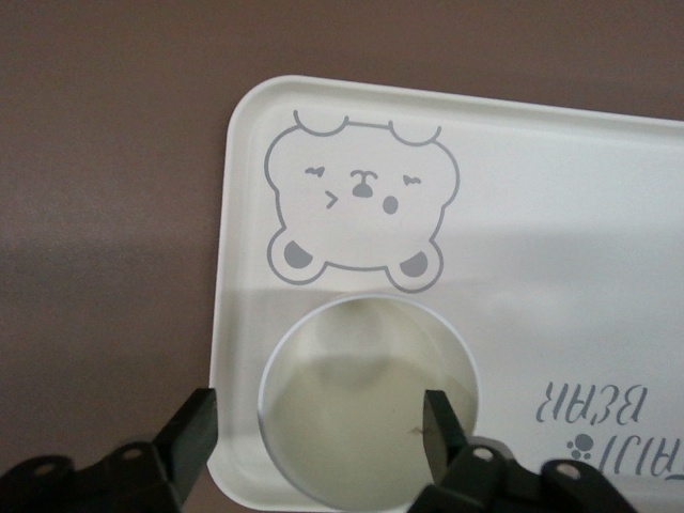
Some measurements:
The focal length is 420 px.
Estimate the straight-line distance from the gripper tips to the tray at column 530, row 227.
15.4 centimetres
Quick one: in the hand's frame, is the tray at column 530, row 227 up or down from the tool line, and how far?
Up: 7.5 centimetres
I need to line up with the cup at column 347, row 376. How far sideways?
Right: 1.2 centimetres
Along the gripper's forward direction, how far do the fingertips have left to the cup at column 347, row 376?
5.8 centimetres
